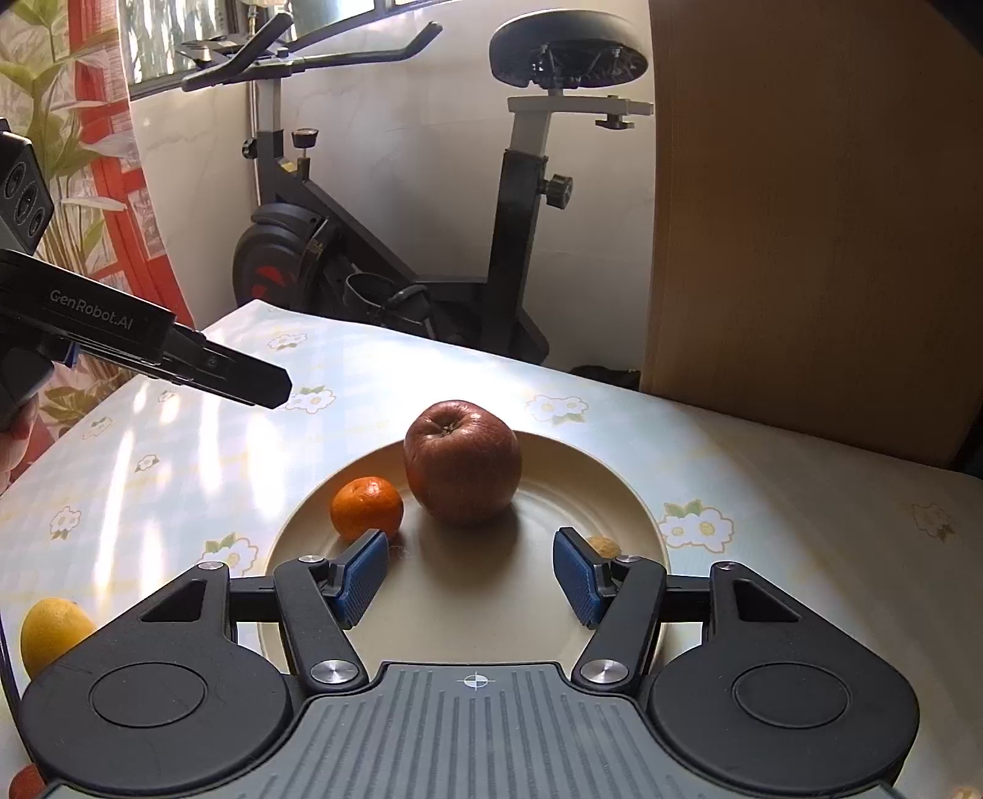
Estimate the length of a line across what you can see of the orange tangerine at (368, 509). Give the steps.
Physical size ≈ 4.1 cm
Opposite edges: (328, 510), (403, 509)
Size in the image = √((403 − 328)² + (510 − 509)²) = 75 px
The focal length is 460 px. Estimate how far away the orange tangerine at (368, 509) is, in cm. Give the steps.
Depth = focal length × physical size / size in the image = 460 × 4.1 / 75 = 25.1 cm
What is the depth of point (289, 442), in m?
0.33
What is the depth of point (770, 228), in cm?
23.6
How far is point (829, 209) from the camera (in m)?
0.20
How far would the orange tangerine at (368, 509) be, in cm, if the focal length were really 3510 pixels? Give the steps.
Depth = focal length × physical size / size in the image = 3510 × 4.1 / 75 = 191.9 cm
